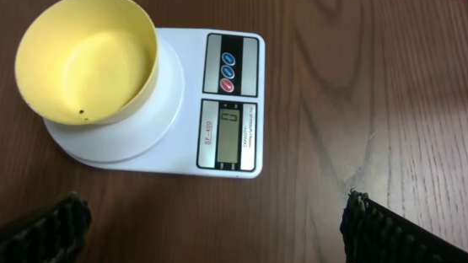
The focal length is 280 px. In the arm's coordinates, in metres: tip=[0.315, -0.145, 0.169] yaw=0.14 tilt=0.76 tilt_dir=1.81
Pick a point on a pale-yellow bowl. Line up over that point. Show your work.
Pale-yellow bowl: pixel (84, 56)
Where the gripper would land: (233, 203)
Error right in the image: about -0.142 m
Error up in the image: about 0.136 m
Image right, in the arm's axes = (cos(yaw), sin(yaw)) = (cos(0.14), sin(0.14)) = (0.990, 0.140)
Image up, in the arm's axes = (-sin(yaw), cos(yaw)) = (-0.140, 0.990)
Move = error right * image right + error up * image up = -0.142 * (0.990, 0.140) + 0.136 * (-0.140, 0.990) = (-0.160, 0.115) m
Goal = tip + move = (0.315, -0.145) + (-0.160, 0.115) = (0.155, -0.030) m
Distance to move = sqrt((-0.160)^2 + 0.115^2) = 0.197 m
Lined up before moving (within 0.02 m)? 0.197 >= 0.02, so no
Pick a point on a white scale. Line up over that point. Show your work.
White scale: pixel (186, 72)
Where the gripper would land: (233, 203)
Error right in the image: about -0.046 m
Error up in the image: about 0.127 m
Image right, in the arm's axes = (cos(yaw), sin(yaw)) = (cos(0.14), sin(0.14)) = (0.990, 0.140)
Image up, in the arm's axes = (-sin(yaw), cos(yaw)) = (-0.140, 0.990)
Move = error right * image right + error up * image up = -0.046 * (0.990, 0.140) + 0.127 * (-0.140, 0.990) = (-0.063, 0.119) m
Goal = tip + move = (0.315, -0.145) + (-0.063, 0.119) = (0.252, -0.026) m
Distance to move = sqrt((-0.063)^2 + 0.119^2) = 0.135 m
Lined up before moving (within 0.02 m)? 0.135 >= 0.02, so no
